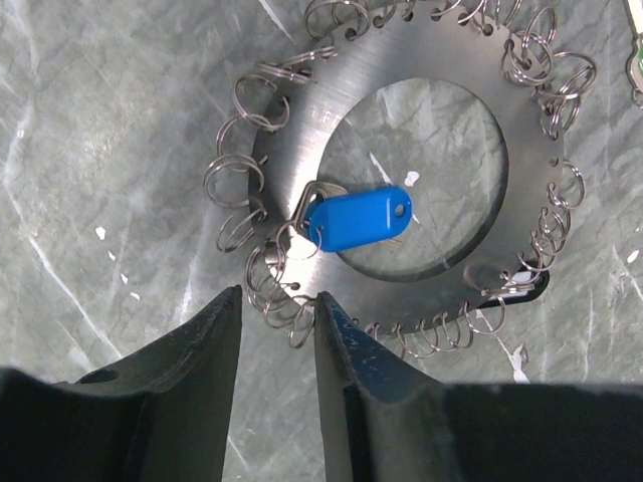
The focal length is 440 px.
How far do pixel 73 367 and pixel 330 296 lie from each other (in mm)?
120

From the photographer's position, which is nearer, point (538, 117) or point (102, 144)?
point (102, 144)

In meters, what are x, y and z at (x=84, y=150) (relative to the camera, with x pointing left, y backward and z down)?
(0.085, -0.150, -0.033)

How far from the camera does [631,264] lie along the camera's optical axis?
24.3cm

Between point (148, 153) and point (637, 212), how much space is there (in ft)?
0.784

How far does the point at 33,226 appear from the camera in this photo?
153 mm

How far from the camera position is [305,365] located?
8.17 inches

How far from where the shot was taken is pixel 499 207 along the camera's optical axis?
0.675 ft

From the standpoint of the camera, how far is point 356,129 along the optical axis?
17.5 centimetres

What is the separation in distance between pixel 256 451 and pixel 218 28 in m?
0.193

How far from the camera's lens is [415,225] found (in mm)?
198

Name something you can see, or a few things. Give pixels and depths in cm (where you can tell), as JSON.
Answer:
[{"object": "blue-tagged key", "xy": [354, 218], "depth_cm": 17.7}, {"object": "flat steel ring plate", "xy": [529, 191]}]

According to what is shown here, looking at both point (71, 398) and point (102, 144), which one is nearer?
point (71, 398)

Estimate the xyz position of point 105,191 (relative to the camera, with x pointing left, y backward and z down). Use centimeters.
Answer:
(8.0, -15.7, -1.9)

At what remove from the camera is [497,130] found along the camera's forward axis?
19.3 cm

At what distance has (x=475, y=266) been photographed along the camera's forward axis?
0.693ft

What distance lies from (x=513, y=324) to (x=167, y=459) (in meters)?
0.214

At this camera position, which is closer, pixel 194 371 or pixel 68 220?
pixel 194 371
